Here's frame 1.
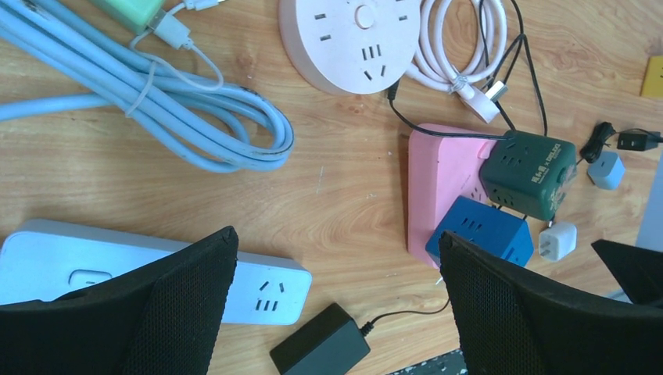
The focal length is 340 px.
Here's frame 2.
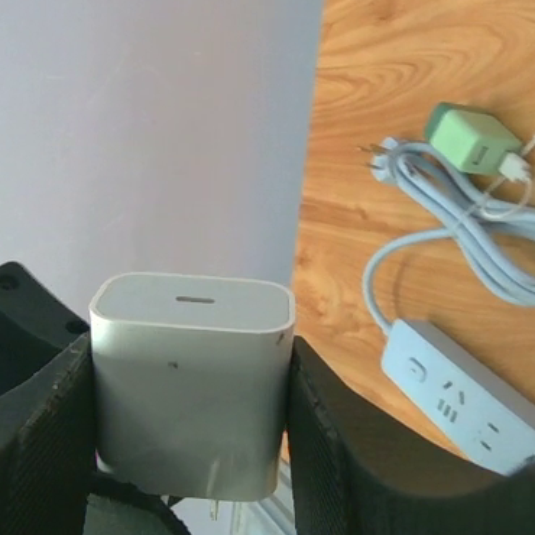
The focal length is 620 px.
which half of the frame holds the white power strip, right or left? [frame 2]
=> right
